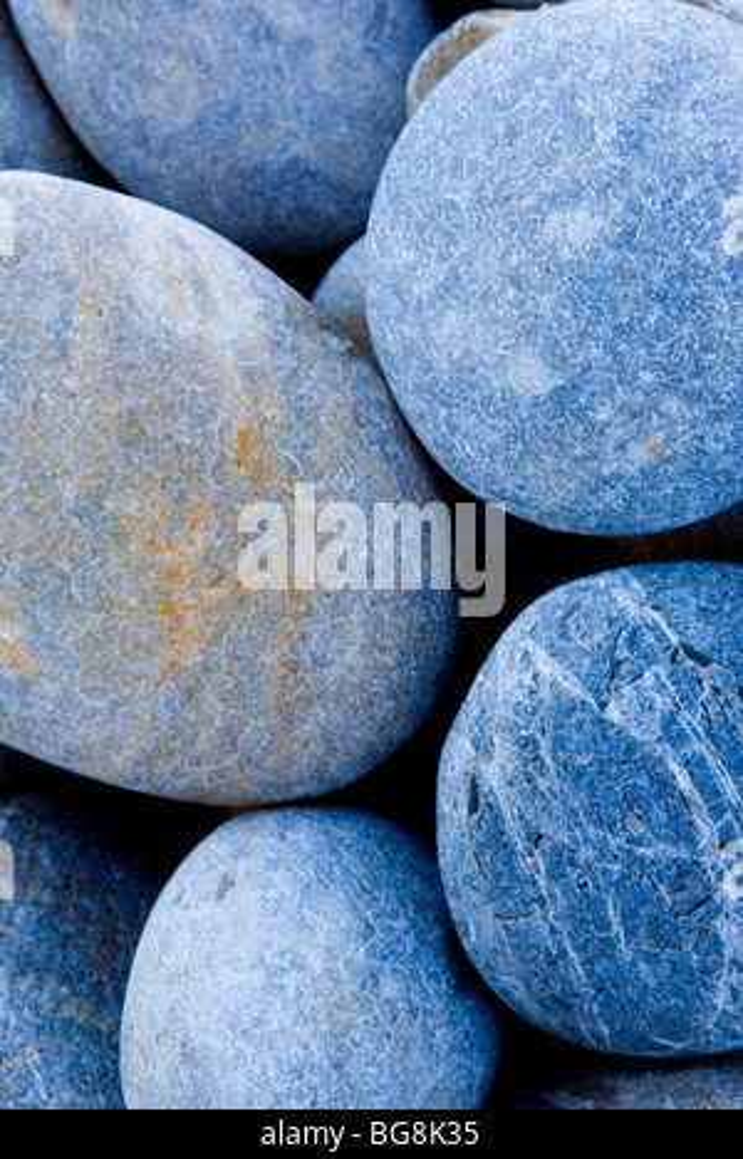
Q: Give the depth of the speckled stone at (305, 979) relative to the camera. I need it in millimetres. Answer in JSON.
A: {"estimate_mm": 341}
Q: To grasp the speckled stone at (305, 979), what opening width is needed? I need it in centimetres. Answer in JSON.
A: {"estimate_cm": 6.5}
